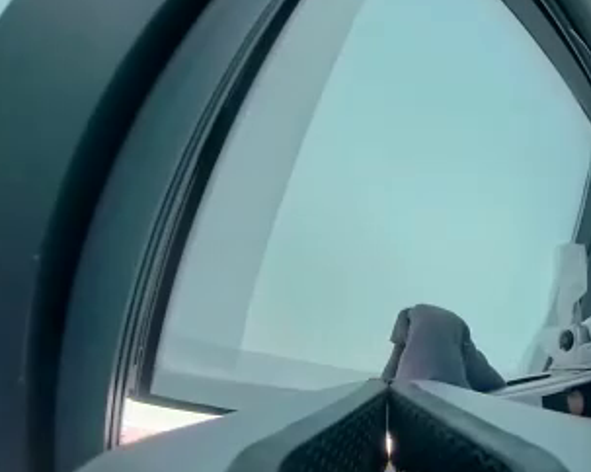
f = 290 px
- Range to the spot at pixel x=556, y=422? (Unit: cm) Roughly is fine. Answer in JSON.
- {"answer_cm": 5}
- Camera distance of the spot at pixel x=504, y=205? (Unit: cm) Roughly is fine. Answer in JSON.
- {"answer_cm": 44}
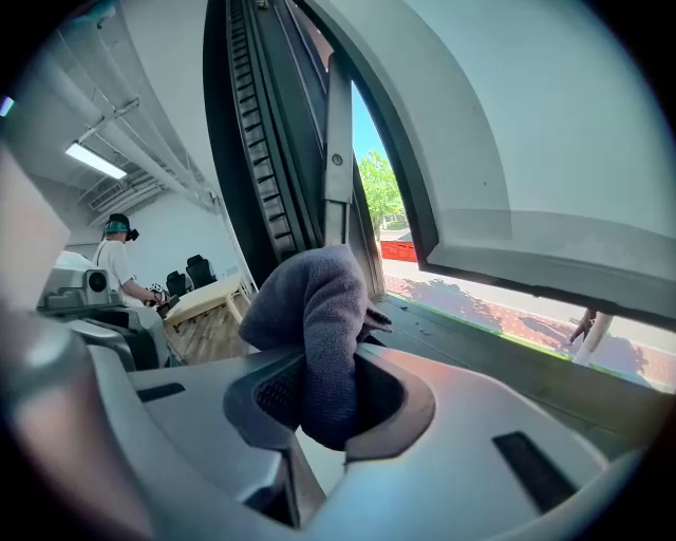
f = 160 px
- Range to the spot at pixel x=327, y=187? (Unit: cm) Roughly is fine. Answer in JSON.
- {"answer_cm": 13}
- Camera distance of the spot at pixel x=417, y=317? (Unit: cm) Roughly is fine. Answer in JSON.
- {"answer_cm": 17}
